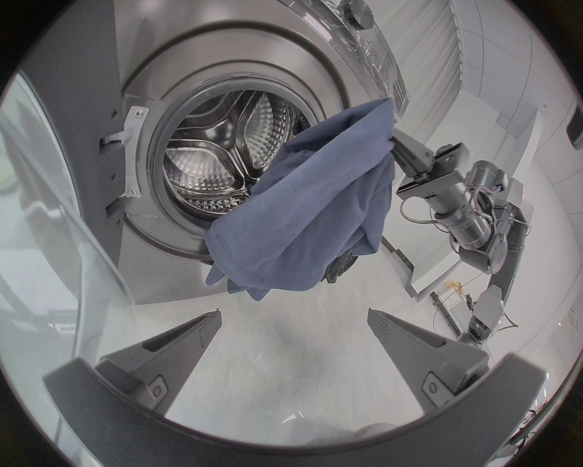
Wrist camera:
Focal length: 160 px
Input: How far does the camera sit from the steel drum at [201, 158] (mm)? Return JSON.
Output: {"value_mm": 459}
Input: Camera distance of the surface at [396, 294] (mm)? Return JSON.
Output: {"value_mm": 1359}
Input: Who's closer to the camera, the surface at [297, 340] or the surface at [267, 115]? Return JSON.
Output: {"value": "surface at [267, 115]"}
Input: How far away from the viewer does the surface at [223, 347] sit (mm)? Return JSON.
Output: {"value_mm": 422}
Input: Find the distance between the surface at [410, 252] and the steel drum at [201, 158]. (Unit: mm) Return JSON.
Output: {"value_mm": 2735}
